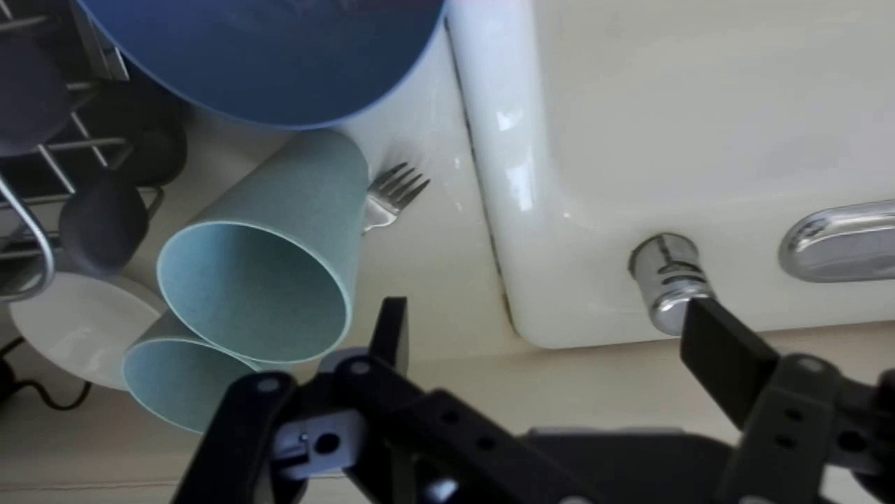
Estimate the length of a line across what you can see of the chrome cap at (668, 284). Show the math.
Physical span ~ 3.9 cm
Edges: (642, 296), (702, 270)
Span in pixels = sqrt((702 - 642)**2 + (296 - 270)**2) = 65 px
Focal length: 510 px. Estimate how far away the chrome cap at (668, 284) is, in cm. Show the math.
Depth = focal length * physical span / span in pixels = 510 * 3.9 / 65 = 30.6 cm
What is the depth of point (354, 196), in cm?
28.7
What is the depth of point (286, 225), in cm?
21.9
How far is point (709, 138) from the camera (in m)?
0.306
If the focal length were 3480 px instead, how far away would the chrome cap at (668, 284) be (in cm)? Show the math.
Depth = focal length * physical span / span in pixels = 3480 * 3.9 / 65 = 208.8 cm
